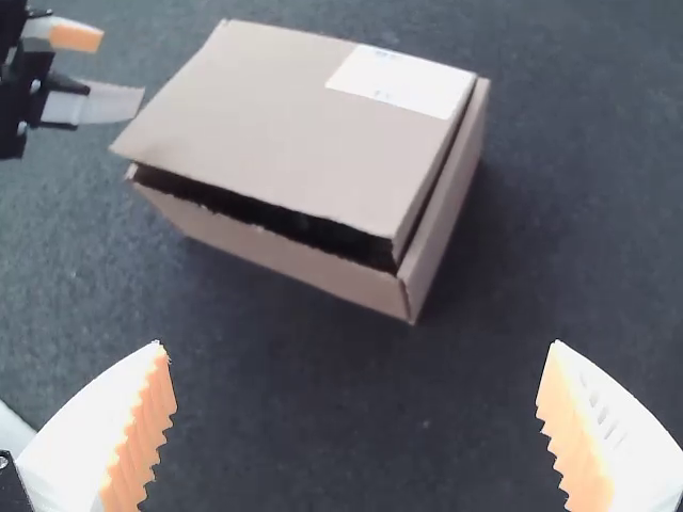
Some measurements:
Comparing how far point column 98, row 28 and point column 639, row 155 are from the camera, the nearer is point column 639, row 155.
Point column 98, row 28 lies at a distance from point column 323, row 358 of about 16.1 inches.
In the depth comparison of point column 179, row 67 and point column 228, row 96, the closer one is point column 228, row 96.
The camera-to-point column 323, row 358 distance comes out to 14.0 inches.
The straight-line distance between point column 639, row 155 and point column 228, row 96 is 11.1 inches.
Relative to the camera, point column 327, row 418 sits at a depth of 13.5 inches.
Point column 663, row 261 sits 13.4 inches from the camera.
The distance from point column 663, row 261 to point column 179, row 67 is 16.0 inches.
